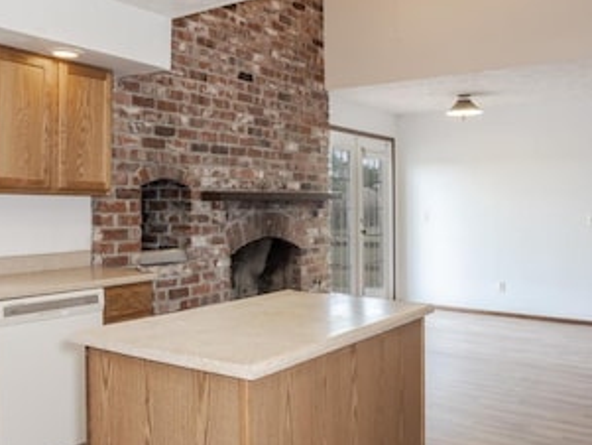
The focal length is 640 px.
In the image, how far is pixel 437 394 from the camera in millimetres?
4466

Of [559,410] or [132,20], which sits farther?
[559,410]

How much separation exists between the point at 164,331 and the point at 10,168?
1.58 metres

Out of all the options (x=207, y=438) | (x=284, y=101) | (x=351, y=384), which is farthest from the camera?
(x=284, y=101)

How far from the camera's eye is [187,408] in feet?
5.86

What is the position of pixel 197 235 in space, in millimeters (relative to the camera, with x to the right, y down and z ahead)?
(-677, 83, 4320)

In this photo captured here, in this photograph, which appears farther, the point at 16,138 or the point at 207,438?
the point at 16,138

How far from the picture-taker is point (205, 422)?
1.75 m

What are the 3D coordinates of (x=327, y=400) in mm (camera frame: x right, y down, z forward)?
(88, 535, 1989)

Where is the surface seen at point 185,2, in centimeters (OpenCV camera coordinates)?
(-60, -118, 338)

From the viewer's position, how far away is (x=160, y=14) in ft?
11.7

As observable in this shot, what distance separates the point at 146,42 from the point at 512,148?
505cm

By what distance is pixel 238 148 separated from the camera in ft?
15.5

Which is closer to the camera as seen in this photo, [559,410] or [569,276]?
[559,410]

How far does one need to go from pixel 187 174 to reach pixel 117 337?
2433mm

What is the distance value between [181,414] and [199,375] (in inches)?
5.2

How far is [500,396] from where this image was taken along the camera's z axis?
4.44 meters

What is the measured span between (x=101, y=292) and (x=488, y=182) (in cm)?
544

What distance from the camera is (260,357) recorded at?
1701mm

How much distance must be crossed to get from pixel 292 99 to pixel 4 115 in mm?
2760

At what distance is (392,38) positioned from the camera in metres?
5.47

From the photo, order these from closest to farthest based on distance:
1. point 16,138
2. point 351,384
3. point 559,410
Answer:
point 351,384, point 16,138, point 559,410

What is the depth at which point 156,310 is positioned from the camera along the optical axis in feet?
13.1
